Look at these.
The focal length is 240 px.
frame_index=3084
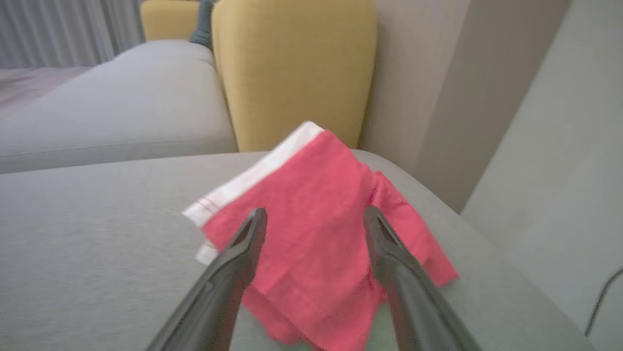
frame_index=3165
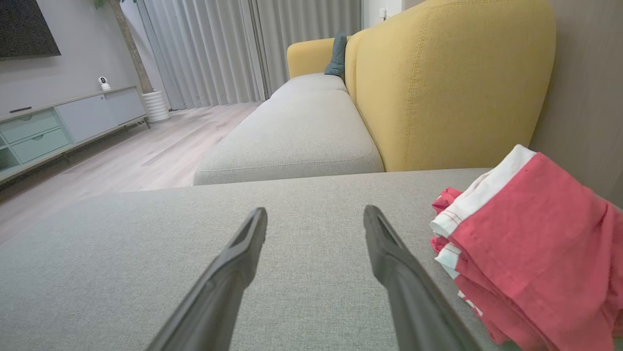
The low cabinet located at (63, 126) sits 1874 millimeters from the camera.
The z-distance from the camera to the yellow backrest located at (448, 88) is 479 millimeters.
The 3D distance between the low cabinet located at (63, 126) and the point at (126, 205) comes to 2245 millimeters.
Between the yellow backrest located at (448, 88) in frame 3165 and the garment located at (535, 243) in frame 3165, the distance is 405 millimeters.
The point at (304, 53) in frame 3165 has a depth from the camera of 2565 millimeters.
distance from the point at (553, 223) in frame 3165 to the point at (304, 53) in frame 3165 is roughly 2848 millimeters
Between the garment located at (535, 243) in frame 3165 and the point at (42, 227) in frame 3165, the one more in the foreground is the garment located at (535, 243) in frame 3165.
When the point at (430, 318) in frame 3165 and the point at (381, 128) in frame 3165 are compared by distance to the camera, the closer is the point at (430, 318) in frame 3165.
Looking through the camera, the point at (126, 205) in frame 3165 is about 478 millimeters away.
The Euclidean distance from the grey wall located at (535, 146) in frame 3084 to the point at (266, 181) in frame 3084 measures 619 millimeters.
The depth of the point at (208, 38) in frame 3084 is 1934 millimeters.
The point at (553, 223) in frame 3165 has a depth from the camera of 188 millimeters.
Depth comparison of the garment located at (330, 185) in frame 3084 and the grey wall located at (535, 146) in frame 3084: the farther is the grey wall.
